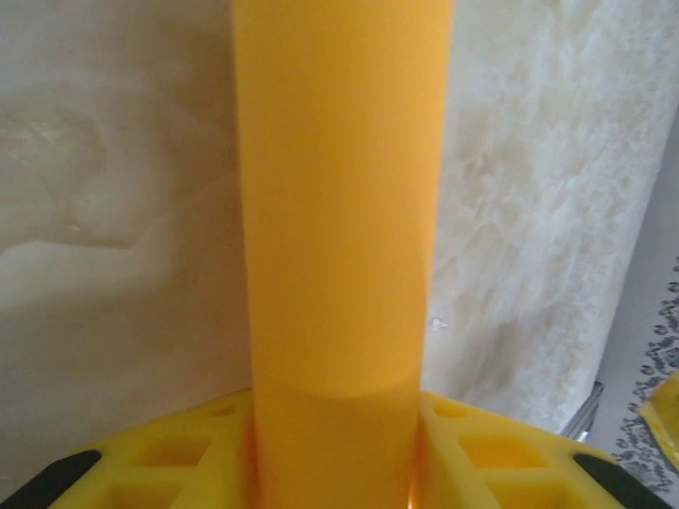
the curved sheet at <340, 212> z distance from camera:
55 millimeters
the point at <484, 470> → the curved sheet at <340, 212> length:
43 millimeters
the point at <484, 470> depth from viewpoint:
61 millimeters
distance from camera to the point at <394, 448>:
70 millimeters
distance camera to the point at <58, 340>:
77 millimeters
